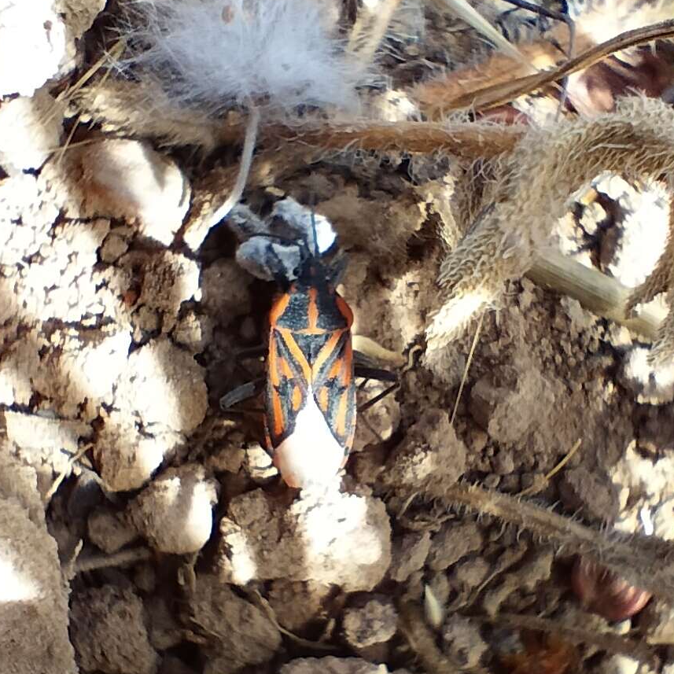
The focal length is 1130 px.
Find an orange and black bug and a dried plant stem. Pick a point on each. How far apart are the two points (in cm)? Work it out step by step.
Orange and black bug: pixel (307, 366), depth ≈ 4.3 cm
Dried plant stem: pixel (576, 535), depth ≈ 4.5 cm
Gap in the image plane ≈ 1.3 cm
Depth gap = 4.5 - 4.3 = 0.2 cm
Total distance = sqrt(gap in the image plane^2 + depth gap^2) = sqrt(1.3^2 + 0.2^2) = 1.3 cm
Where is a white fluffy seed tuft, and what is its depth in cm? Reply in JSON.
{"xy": [241, 46], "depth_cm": 4.3}
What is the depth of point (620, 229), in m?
0.05
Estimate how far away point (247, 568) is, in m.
0.04
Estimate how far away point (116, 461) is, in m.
0.04
